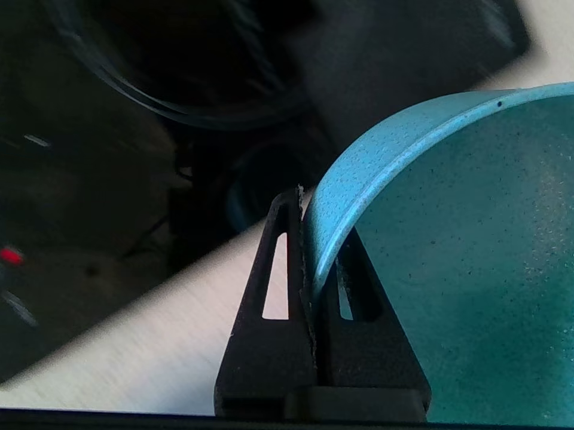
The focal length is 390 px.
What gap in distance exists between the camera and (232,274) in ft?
0.890

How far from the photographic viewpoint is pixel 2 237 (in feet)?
0.799

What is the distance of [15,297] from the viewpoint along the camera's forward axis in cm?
25.1

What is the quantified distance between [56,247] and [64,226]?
0.053 ft

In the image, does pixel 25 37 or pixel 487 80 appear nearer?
pixel 25 37

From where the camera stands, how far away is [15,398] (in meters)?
0.265

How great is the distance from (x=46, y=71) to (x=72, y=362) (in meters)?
0.196

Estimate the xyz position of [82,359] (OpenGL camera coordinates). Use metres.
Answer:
(-0.145, -0.103, -0.265)

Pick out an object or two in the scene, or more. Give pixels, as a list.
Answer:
- bowl (479, 251)

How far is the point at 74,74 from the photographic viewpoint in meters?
0.235

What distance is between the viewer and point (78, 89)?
0.776 ft

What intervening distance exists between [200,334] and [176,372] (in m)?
0.034

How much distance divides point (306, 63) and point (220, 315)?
0.600 feet

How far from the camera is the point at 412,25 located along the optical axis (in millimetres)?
274

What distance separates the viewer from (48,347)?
0.261 metres

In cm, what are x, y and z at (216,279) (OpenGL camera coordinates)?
(-5.0, -4.5, -27.0)
